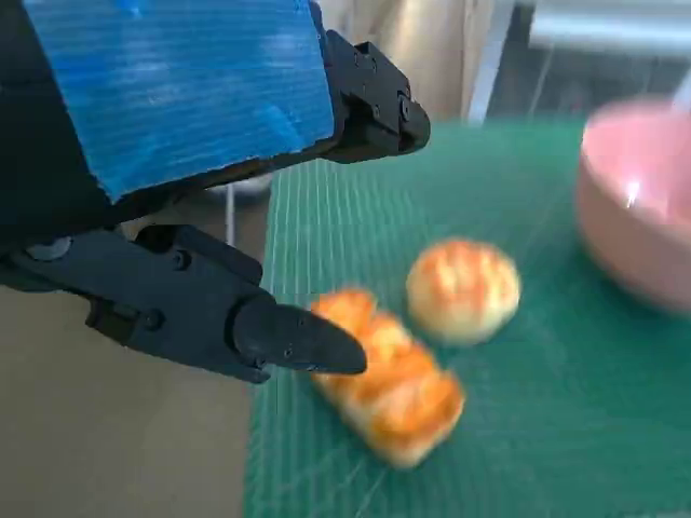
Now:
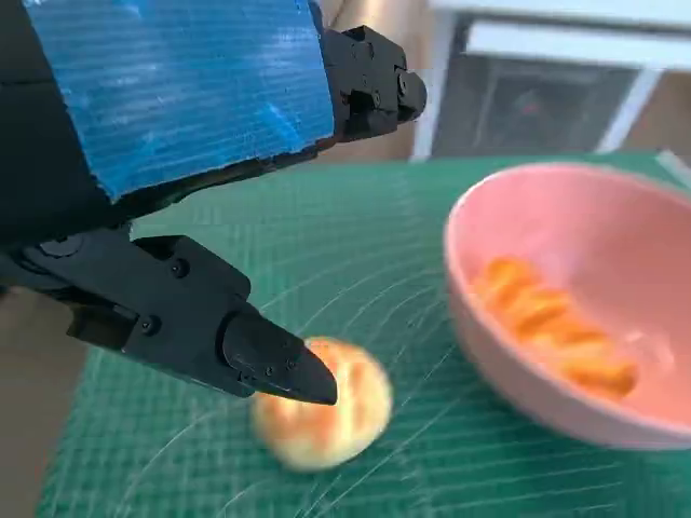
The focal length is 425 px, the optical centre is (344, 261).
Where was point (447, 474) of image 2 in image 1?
[579, 341]
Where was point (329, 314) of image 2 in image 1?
[460, 226]
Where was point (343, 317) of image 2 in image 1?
[472, 229]
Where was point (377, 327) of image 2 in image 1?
[502, 237]
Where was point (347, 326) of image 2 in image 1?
[476, 235]
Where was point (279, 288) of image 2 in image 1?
[413, 206]
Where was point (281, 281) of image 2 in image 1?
[413, 201]
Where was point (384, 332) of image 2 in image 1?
[509, 241]
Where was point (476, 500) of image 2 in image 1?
[606, 359]
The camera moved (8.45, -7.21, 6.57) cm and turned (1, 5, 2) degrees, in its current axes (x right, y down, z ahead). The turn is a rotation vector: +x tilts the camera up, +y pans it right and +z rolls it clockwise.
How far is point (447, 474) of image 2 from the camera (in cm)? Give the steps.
In image 1: (579, 341)
Lens distortion: small
Corrected for the turn = (579, 341) rotated by (-1, -5, -2) degrees = (536, 338)
Disparity in y = 338 − 474 = -136 px
Pixels from centre = 338 − 261 = 77 px
Depth = (focal length × move down − pixels from centre × move ahead) / disparity = (425 × (-7.21) − 77 × 6.57) / (-136) = (-3064.25 − 505.89) / (-136) = -3570.14 / (-136) = 26.3 cm
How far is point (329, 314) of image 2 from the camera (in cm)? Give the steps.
In image 1: (460, 226)
Lens distortion: small
Corrected for the turn = (460, 226) rotated by (-1, -5, -2) degrees = (420, 231)
Disparity in x = 420 − 329 = 91 px
Pixels from centre = 420 − 344 = 76 px
Depth = (focal length × move right − pixels from centre × move ahead) / disparity = (425 × 8.45 − 76 × 6.57) / 91 = (3591.25 − 499.32) / 91 = 3091.93 / 91 = 34.0 cm
